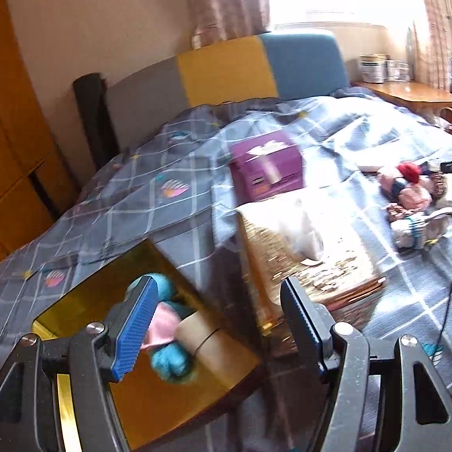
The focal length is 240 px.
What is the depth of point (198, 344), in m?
0.24
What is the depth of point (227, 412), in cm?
19.3
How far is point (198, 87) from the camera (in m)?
0.94
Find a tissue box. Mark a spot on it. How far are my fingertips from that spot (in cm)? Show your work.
Where the fingertips would meet: at (217, 277), depth ≈ 13.1 cm
Tissue box: at (266, 164), depth ≈ 31.8 cm
Forward = object depth − fingertip depth = 31.8 − 13.1 = 18.7 cm
Right of the fingertips ≈ 6.6 cm
Down from the fingertips ≈ -10.2 cm
Distance = √(forward² + right² + down²) = √(18.7² + 6.6² + (-10.2)²) = 22.3 cm
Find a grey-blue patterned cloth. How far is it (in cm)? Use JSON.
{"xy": [170, 193], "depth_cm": 59.2}
